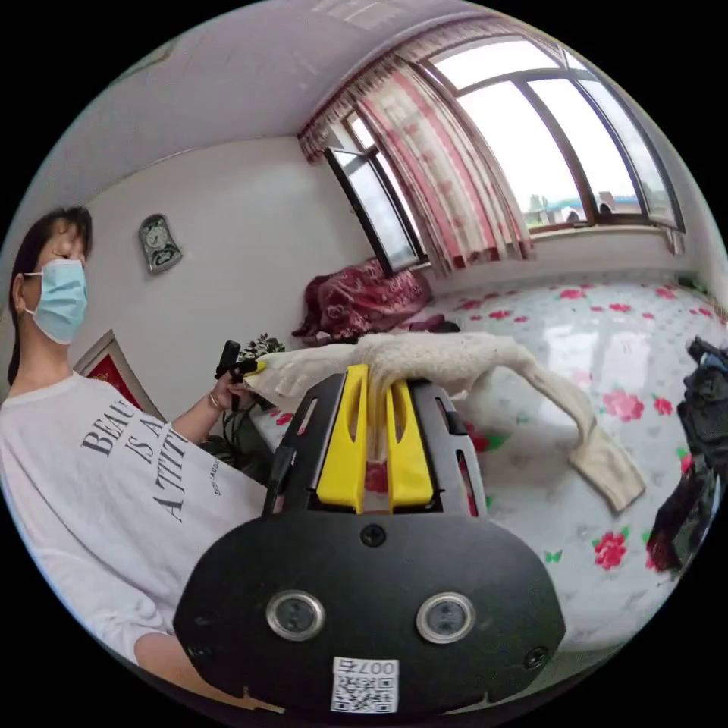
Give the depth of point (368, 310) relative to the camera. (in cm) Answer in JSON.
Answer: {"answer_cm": 161.7}
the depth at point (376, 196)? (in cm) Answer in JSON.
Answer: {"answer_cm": 173.1}
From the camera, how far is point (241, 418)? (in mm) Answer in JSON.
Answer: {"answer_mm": 1363}
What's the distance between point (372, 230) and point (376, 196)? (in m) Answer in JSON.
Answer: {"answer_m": 0.582}
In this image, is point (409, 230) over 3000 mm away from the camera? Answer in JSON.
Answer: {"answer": false}
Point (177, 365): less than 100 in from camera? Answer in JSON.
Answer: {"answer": true}
